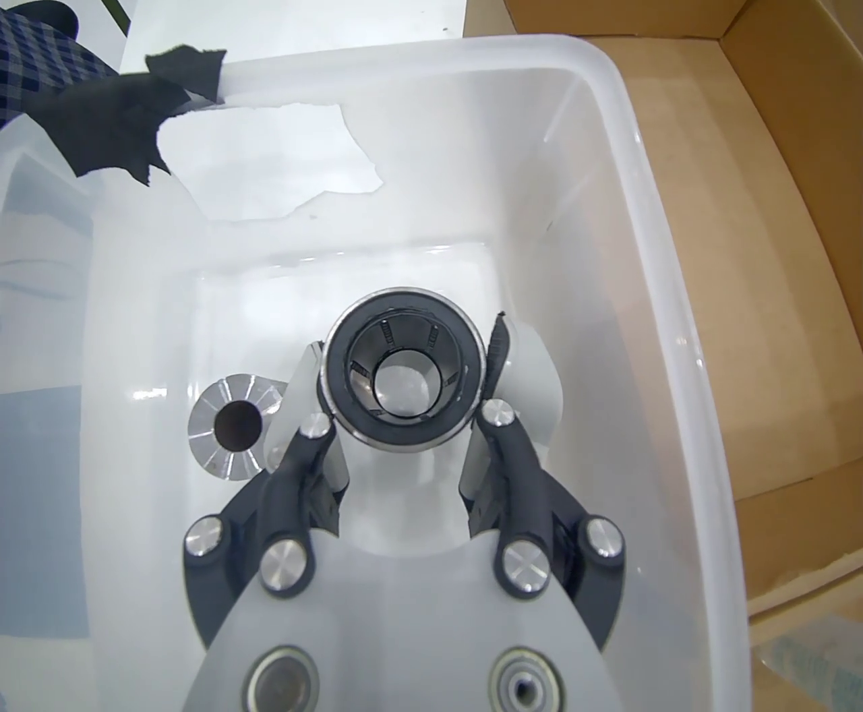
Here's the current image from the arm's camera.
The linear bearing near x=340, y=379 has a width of 5.0 cm.
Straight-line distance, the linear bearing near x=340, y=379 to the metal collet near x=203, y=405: 5.9 cm.
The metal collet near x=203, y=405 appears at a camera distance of 11.7 cm.
